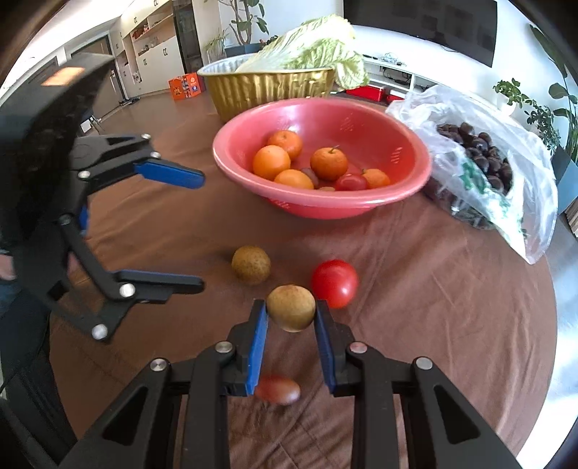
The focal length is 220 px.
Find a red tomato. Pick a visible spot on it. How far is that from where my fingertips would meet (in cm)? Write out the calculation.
Where the fingertips would meet: pixel (291, 311), depth: about 12.9 cm
Red tomato: pixel (334, 280), depth: about 12.8 cm
Forward = object depth - fingertip depth = 12.8 - 12.9 = -0.1 cm
Right of the fingertips: about 2.5 cm
Down from the fingertips: about -1.8 cm
Straight-line distance = sqrt(forward^2 + right^2 + down^2) = sqrt((-0.1)^2 + 2.5^2 + (-1.8)^2) = 3.1 cm
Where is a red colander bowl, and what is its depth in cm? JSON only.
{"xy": [372, 139], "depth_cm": 21.6}
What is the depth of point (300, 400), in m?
0.110
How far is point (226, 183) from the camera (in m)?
0.221
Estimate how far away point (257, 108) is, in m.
0.211
